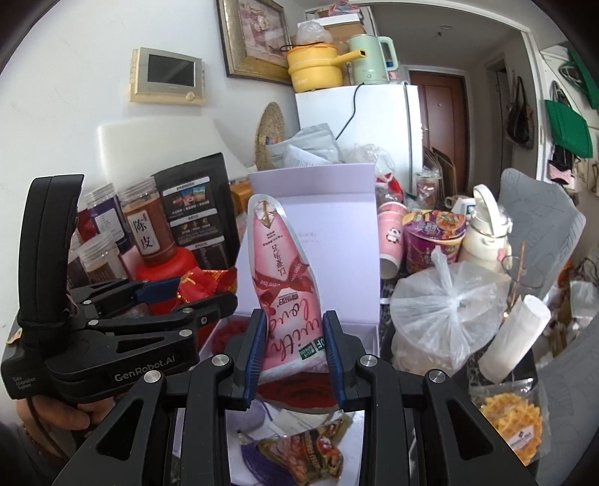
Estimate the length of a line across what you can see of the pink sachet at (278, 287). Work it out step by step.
True span ≈ 3.4 cm
Opposite edges: (255, 289), (315, 284)
Apparent span = √((315 − 255)² + (289 − 284)²) = 60 px
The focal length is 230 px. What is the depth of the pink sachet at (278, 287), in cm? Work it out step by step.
Distance from the camera = focal length × true span / apparent span = 230 × 3.4 / 60 = 13.0 cm
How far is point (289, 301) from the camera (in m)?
0.120
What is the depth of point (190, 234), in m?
0.360
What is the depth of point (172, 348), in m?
0.092
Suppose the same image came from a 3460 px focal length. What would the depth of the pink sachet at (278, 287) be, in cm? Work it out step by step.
Distance from the camera = focal length × true span / apparent span = 3460 × 3.4 / 60 = 196.1 cm
